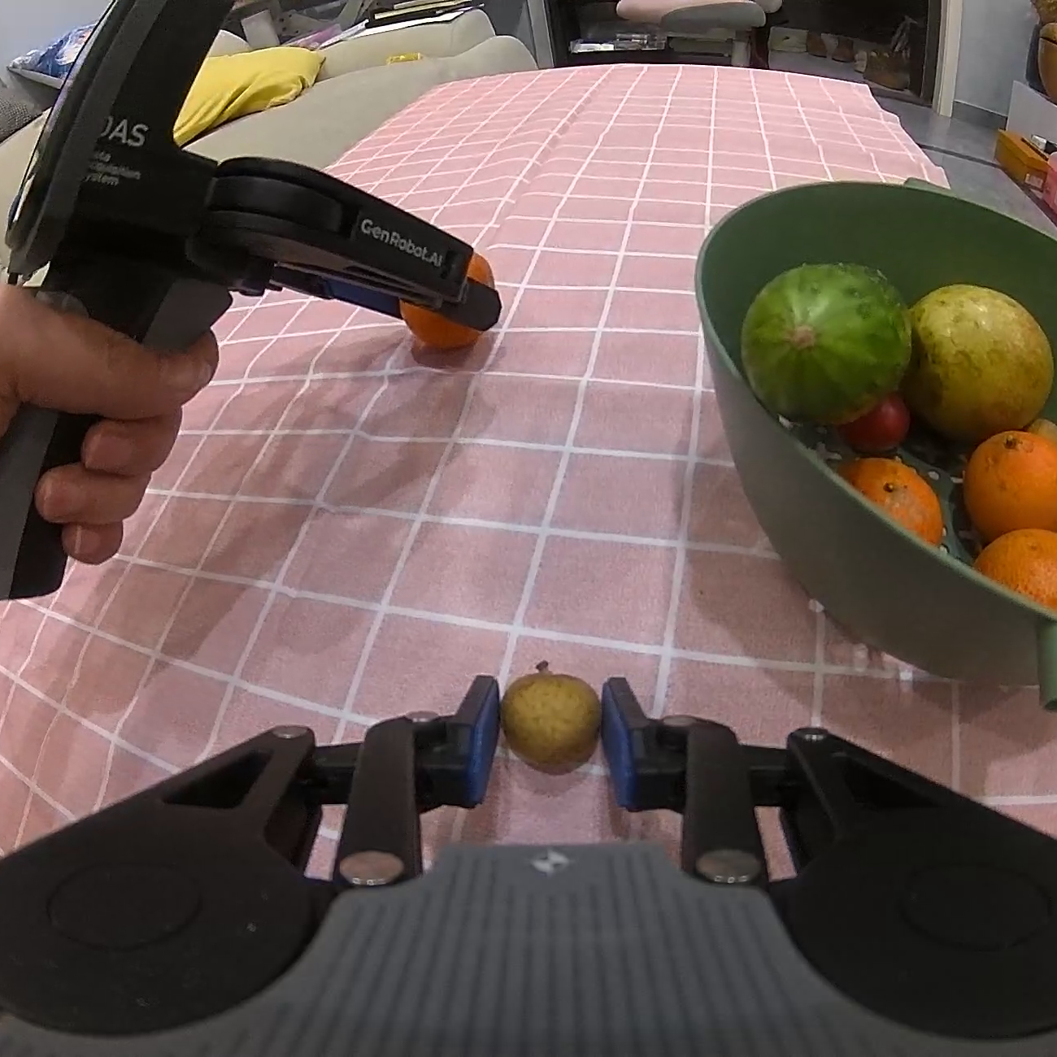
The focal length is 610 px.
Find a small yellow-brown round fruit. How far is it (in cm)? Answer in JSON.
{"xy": [550, 723], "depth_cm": 13.3}
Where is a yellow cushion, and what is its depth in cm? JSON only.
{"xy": [252, 81], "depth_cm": 76.9}
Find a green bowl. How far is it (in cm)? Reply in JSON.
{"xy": [870, 561], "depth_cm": 11.5}
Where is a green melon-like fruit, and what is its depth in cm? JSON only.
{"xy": [825, 341], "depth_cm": 9.3}
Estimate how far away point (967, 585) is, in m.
0.093
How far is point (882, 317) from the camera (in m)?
0.097
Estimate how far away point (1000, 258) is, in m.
0.176
